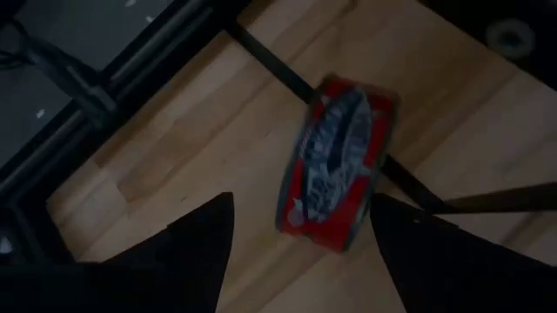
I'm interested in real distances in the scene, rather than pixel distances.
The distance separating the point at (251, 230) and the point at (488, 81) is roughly 7.1 inches.
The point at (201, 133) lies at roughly 8.3 inches from the camera.
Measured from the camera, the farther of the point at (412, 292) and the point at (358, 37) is the point at (358, 37).
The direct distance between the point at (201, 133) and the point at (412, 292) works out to 6.8 inches.
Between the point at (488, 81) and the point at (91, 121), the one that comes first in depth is the point at (488, 81).
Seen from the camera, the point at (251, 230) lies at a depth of 7.4 inches.
